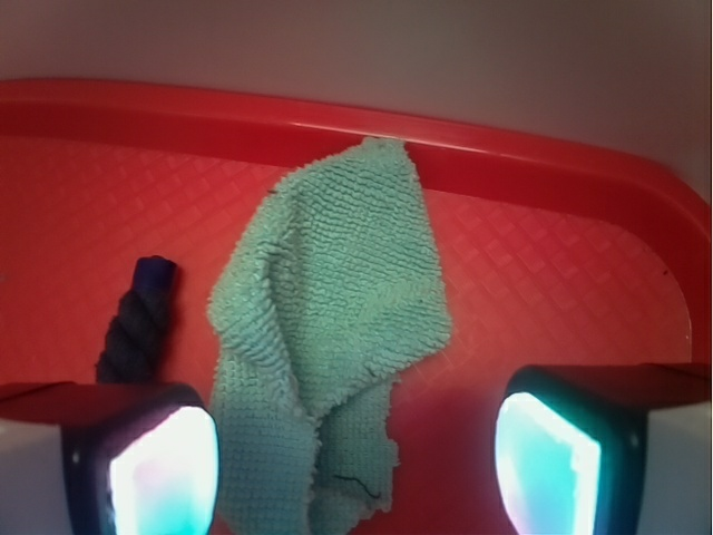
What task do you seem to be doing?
Possibly picking up or folding a cloth
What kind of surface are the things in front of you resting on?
A red plastic tray
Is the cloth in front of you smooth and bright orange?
No, the cloth is a pale blue-green and has a ribbed, textured surface.
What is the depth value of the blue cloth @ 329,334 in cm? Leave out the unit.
12.2
